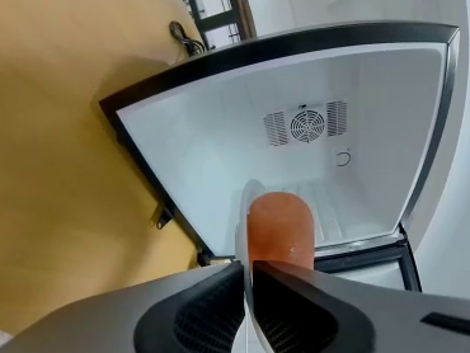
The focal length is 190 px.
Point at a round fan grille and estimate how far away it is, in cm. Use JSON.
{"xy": [306, 127], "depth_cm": 44.3}
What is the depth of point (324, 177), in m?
0.529
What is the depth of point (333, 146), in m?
0.472
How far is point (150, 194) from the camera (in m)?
0.322
